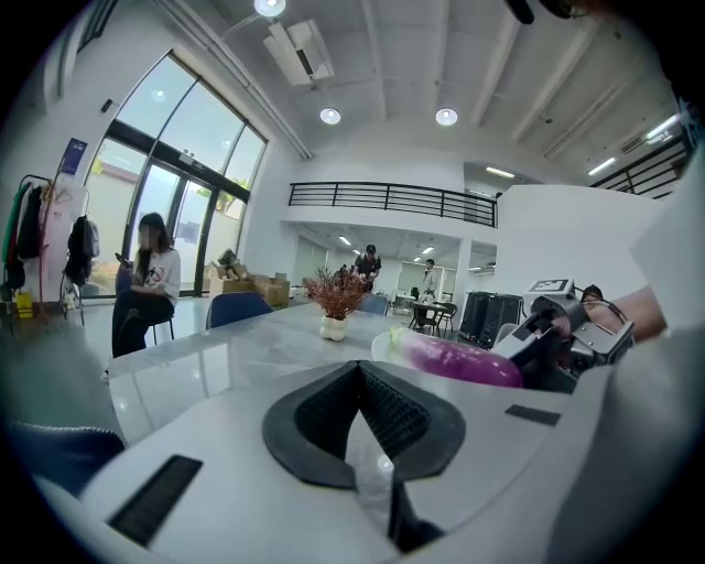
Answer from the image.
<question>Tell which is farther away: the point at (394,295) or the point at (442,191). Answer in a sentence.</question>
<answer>In this photo, of the point at (394,295) and the point at (442,191), the more distant one is the point at (394,295).</answer>
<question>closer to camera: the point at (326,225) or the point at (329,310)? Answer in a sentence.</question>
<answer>Depth-wise, of the point at (326,225) and the point at (329,310), the nearer is the point at (329,310).</answer>
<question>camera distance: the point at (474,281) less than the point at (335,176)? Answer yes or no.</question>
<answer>No.</answer>
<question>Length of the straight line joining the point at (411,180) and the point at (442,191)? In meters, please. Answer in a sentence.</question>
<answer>The 3D distance between the point at (411,180) and the point at (442,191) comes to 0.90 m.</answer>
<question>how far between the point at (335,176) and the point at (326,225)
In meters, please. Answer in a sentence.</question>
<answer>The direct distance between the point at (335,176) and the point at (326,225) works out to 1.51 m.</answer>
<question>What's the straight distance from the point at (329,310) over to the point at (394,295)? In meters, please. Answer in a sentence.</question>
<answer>The point at (329,310) and the point at (394,295) sit about 5.77 m from each other.</answer>
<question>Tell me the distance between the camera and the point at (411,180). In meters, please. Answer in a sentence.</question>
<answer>The point at (411,180) appears at a camera distance of 4.11 m.</answer>
